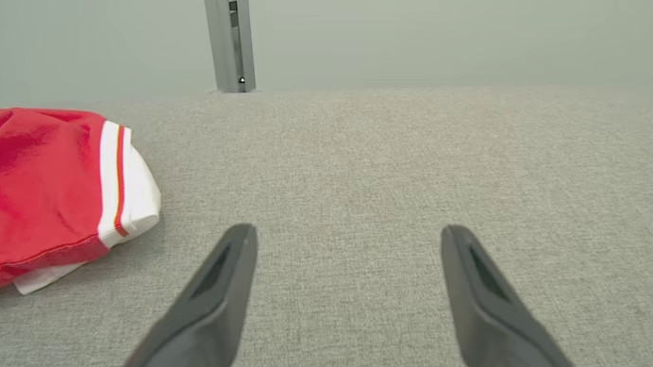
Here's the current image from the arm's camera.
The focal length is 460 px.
(1) nearer the camera? pixel [541, 217] or pixel [275, 13]
Solution: pixel [541, 217]
(2) From where this photo was taken, how far away is pixel [507, 317]?
Solution: 7.6cm
(3) I need to know: is pixel [108, 36] nearer the camera than pixel [385, 363] is?
Solution: no
(4) Tell me if pixel [26, 161] is beyond 10cm from the camera.
Solution: yes
(5) Give me the depth of pixel [125, 216].
Solution: 23.5cm
(6) dist pixel [507, 317] to pixel [26, 161]?
Solution: 27.8cm
(7) What distance is there between pixel [541, 217] and pixel [125, 216]?
Solution: 23.6cm
